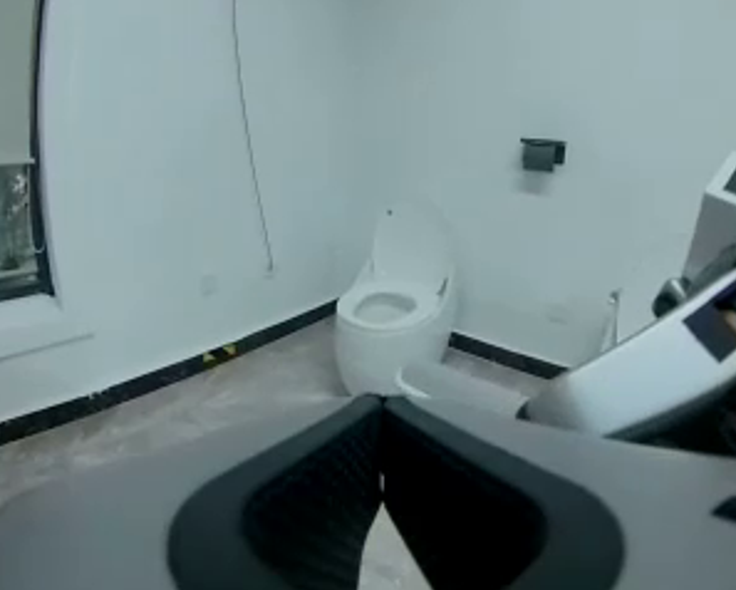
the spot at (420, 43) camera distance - 1.6m
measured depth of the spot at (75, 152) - 1.0m
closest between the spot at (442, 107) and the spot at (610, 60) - The spot at (610, 60)
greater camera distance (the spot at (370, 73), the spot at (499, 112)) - The spot at (370, 73)
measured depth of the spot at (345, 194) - 2.1m
